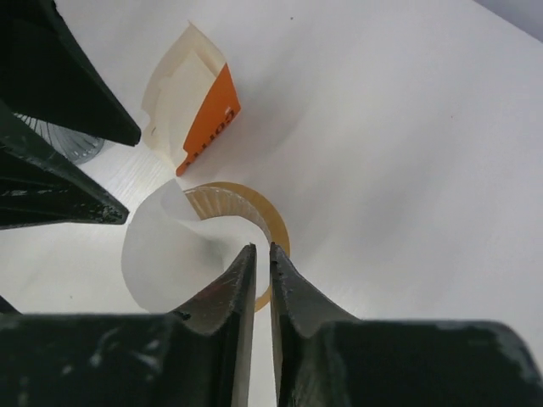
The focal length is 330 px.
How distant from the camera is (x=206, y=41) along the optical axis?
31.8 cm

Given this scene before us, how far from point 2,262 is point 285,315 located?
1.709ft

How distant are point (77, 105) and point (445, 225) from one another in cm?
41.1

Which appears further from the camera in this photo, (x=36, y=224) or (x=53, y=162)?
(x=36, y=224)

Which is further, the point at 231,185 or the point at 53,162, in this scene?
the point at 231,185

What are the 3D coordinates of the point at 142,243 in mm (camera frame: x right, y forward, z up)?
(-87, 226, -25)

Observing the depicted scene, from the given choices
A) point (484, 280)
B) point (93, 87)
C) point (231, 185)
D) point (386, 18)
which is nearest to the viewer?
point (93, 87)

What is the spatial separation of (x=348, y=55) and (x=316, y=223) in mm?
231

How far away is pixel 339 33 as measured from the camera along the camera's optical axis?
1.476ft

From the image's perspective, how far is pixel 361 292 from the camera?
16.37 inches

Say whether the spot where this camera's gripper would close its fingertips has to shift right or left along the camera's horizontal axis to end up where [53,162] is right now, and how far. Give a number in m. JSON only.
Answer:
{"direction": "left", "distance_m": 0.087}

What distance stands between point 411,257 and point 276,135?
233mm

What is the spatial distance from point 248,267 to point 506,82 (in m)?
0.48

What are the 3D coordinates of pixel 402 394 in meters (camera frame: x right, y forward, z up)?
(0.012, 0.029, -0.017)

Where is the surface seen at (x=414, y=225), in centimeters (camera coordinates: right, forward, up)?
(18.1, 42.0, -2.4)

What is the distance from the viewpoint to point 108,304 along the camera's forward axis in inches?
16.93

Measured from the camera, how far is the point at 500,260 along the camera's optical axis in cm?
41.0

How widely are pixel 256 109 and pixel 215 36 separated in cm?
12.2

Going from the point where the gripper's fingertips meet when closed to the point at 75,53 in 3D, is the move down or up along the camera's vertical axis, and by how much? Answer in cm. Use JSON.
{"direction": "up", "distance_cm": 10.1}

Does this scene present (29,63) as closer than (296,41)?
Yes

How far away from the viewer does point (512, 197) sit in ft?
1.37

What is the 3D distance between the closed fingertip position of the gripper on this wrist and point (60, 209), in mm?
101

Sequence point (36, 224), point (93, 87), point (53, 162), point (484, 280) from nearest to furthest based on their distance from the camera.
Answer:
point (53, 162), point (36, 224), point (93, 87), point (484, 280)

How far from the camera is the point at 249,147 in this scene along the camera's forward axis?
17.37 inches

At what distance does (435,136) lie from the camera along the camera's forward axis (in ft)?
1.41

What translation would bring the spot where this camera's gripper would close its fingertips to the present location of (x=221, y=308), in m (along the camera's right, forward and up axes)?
(-0.008, -0.071, -0.004)

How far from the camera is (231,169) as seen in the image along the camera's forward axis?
17.30 inches
